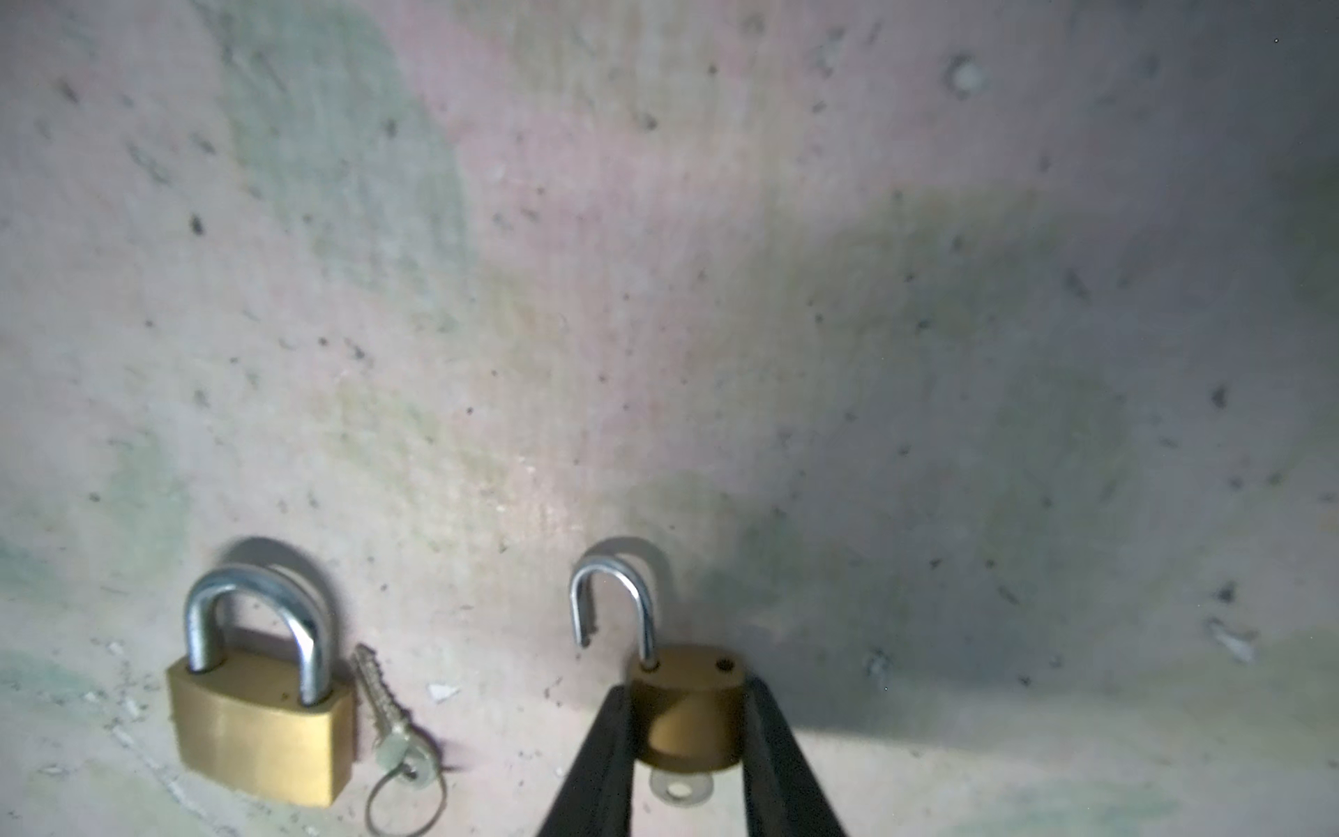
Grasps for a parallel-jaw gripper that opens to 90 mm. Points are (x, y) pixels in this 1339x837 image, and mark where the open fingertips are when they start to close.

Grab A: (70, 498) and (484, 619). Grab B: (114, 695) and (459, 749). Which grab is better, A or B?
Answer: B

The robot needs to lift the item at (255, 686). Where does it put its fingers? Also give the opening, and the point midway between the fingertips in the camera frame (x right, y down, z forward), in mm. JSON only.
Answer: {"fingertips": [[145, 637], [404, 704]], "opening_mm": 58, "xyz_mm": [-88, 47, 101]}

